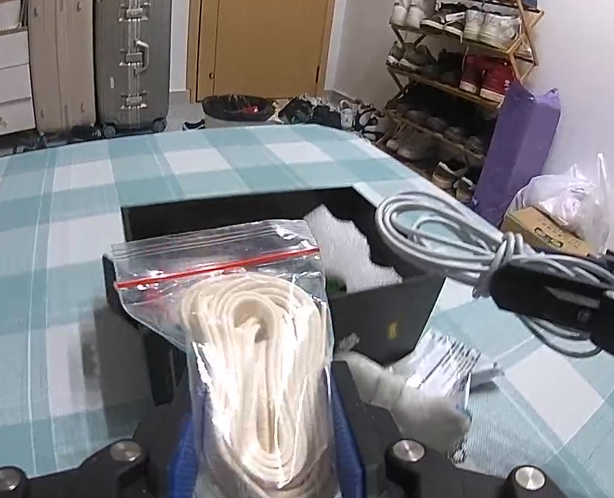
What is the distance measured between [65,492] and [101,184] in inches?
16.77

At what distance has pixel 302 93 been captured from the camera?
2648 mm

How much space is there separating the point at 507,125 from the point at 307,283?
1428mm

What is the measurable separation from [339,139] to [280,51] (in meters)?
2.059

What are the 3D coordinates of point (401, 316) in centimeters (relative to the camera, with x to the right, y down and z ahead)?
(5.7, 4.0, 24.0)

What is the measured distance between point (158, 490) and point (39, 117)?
198.5cm

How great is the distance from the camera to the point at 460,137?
60.55 inches

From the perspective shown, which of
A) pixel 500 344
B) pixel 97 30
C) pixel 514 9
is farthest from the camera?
pixel 97 30

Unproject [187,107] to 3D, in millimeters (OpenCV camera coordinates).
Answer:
(-670, -818, 2185)

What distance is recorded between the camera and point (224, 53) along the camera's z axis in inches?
88.35

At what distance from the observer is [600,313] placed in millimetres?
115

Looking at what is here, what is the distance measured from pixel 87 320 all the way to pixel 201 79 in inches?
92.05

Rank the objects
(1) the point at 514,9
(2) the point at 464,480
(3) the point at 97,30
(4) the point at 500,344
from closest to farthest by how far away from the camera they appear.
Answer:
(2) the point at 464,480 < (4) the point at 500,344 < (1) the point at 514,9 < (3) the point at 97,30

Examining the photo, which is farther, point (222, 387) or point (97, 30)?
point (97, 30)

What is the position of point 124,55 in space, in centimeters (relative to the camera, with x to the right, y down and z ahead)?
(-78.6, -87.2, 154.7)

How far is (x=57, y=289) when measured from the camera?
0.895 ft

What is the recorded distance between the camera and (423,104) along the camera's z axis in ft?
5.769

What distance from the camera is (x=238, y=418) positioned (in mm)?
97

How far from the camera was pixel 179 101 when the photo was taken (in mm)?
2251

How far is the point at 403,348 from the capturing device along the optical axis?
0.867 feet

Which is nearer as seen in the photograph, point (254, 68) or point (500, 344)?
point (500, 344)

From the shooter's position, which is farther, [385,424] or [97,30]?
[97,30]

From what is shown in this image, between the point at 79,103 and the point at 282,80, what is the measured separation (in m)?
1.355
